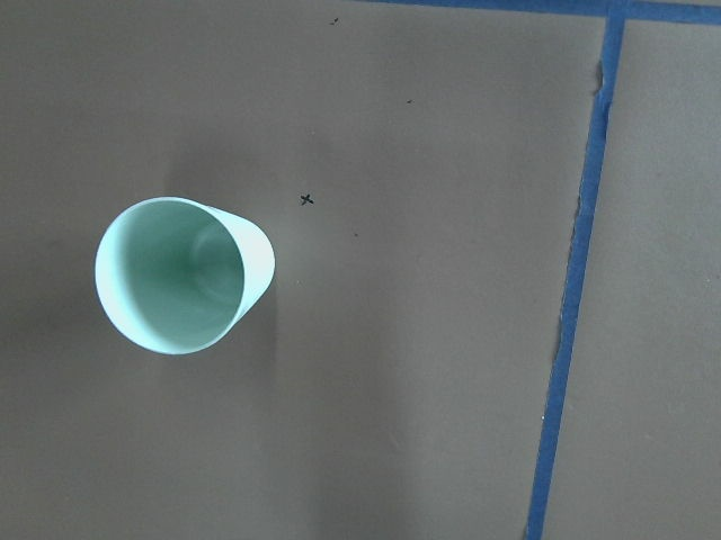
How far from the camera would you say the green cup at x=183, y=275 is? 323 millimeters
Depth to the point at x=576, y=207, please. 304 millimeters
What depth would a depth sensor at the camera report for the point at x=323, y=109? 314 millimeters
